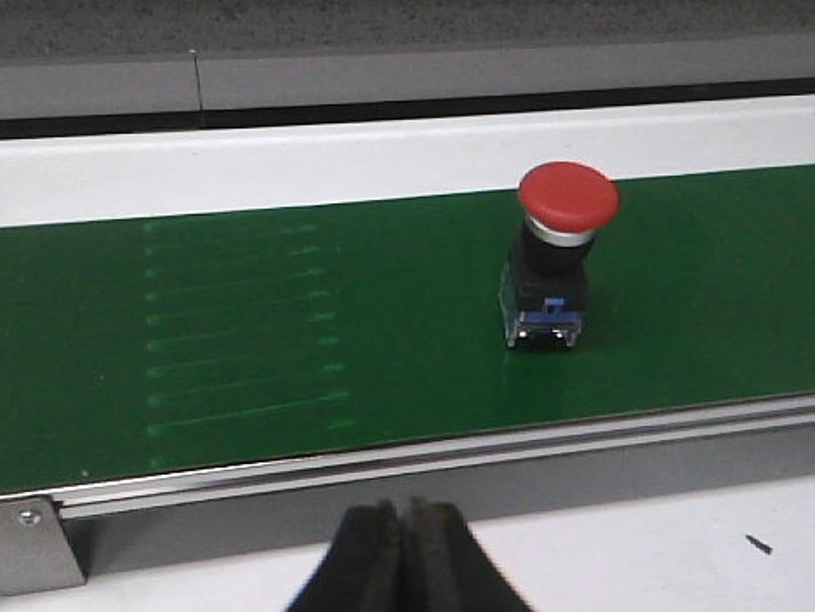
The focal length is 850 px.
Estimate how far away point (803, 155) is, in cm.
59.2
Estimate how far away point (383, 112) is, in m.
0.594
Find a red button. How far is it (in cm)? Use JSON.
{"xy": [569, 197], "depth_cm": 31.1}
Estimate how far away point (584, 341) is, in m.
0.374
